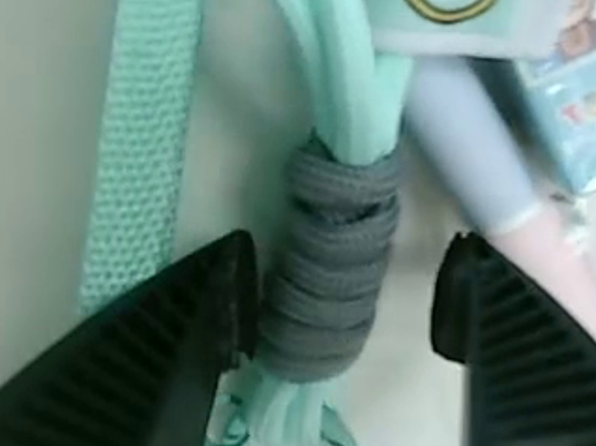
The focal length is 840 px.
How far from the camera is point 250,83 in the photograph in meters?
0.131

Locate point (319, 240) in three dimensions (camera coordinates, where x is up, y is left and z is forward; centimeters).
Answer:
(-0.3, -0.3, 12.2)

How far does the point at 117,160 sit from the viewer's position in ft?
0.407

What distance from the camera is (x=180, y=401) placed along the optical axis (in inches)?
4.10

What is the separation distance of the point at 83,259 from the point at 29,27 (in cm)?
3.7

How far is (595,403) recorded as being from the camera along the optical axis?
0.315 ft

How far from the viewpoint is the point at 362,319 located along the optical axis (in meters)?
0.128

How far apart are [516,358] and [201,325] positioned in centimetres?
4.0

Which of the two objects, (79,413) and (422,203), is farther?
(422,203)

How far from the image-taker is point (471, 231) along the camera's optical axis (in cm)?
12.8

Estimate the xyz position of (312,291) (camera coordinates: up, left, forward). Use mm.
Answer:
(-10, -2, 125)

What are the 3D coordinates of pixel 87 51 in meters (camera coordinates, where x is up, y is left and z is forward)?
(0.025, 0.031, 0.123)

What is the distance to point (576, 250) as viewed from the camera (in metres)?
0.129

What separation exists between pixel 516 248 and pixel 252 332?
4.2 cm

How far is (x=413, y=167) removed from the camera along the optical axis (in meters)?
0.133

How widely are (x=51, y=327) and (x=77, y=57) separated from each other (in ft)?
0.144

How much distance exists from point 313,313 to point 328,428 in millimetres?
26

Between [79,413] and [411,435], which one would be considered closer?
[79,413]

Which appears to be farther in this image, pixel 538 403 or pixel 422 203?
pixel 422 203

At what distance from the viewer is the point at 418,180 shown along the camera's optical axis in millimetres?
134
